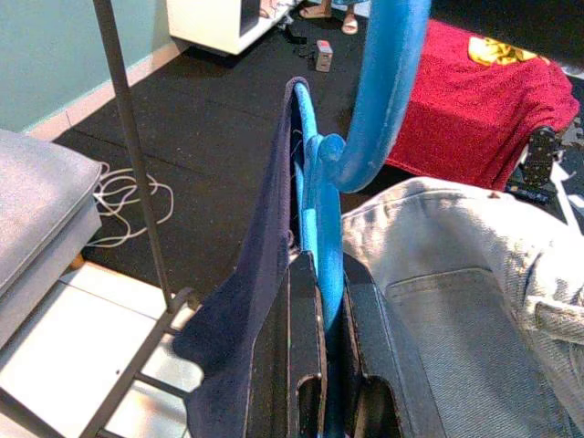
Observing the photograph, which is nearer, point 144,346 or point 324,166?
point 324,166

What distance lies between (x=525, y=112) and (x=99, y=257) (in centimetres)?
126.0

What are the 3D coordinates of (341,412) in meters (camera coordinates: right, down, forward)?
(0.010, 0.039, 0.070)

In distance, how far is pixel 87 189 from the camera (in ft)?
2.584

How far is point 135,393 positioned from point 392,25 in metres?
0.953

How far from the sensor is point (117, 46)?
439 millimetres

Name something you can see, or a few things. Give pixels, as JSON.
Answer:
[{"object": "blue hanger", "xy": [321, 229]}]

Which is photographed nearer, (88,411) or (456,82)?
(88,411)

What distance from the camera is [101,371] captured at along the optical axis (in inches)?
33.17

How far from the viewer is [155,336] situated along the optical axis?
0.784 metres

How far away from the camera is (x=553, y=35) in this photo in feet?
0.218

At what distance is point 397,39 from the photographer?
55 millimetres

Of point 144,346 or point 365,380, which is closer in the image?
point 365,380

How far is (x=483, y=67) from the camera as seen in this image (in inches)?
42.94

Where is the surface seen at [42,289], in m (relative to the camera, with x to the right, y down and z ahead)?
(-0.532, 0.167, 0.789)

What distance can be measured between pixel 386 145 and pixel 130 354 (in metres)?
0.973

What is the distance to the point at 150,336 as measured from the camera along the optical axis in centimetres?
78.0

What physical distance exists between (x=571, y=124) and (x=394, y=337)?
128.9cm
